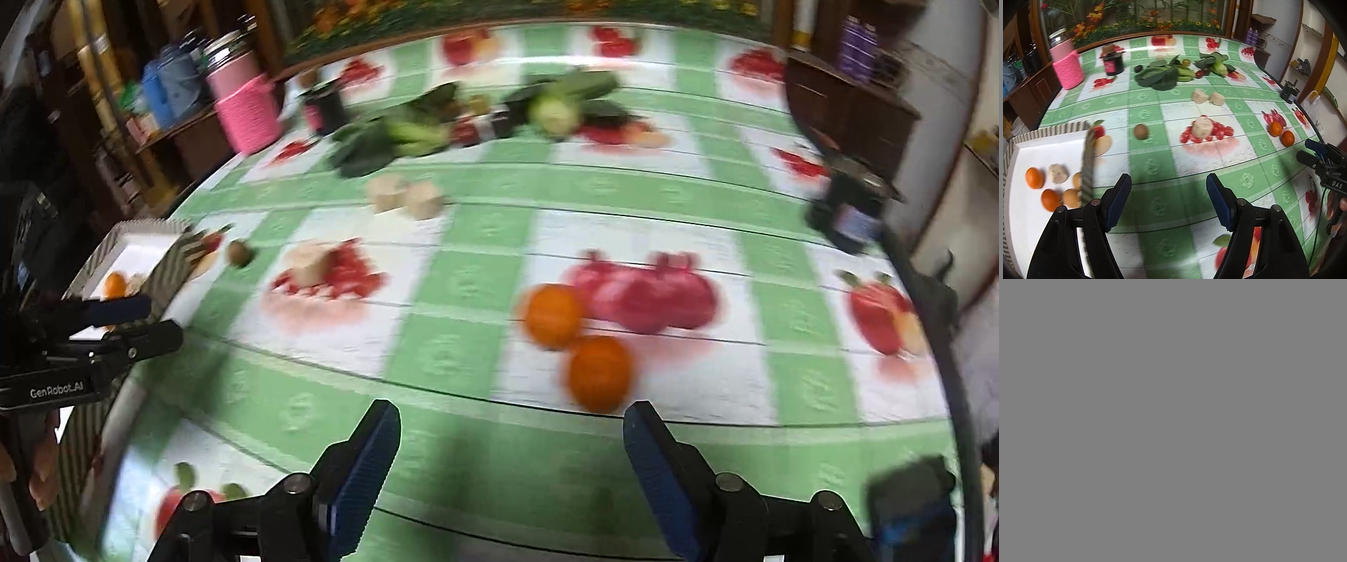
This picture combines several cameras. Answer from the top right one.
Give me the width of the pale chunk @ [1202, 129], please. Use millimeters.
32 millimetres.
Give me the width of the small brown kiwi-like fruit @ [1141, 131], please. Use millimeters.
22 millimetres.
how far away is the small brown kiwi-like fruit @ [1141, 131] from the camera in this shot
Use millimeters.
179 millimetres.
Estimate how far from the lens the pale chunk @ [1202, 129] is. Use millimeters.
182 millimetres.
